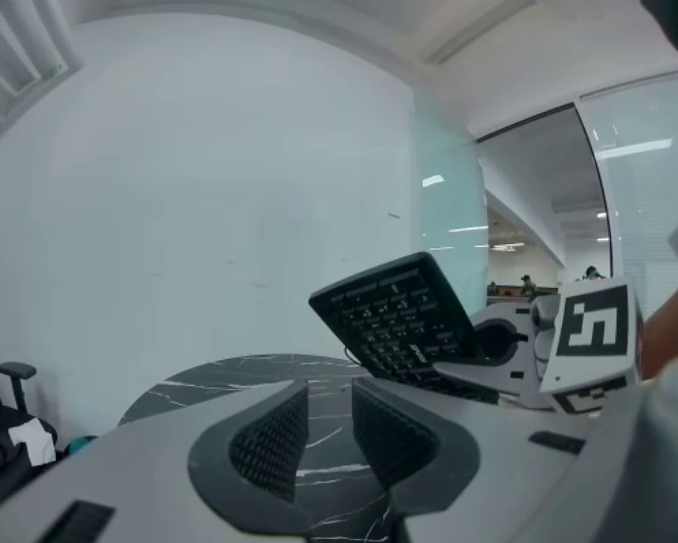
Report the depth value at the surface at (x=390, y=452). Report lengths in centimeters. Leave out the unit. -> 7.3
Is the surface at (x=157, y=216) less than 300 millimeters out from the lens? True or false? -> false
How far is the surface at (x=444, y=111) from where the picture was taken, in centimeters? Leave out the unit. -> 135.5
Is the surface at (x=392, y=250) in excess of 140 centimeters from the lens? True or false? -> false
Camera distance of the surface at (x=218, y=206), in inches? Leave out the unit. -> 27.7
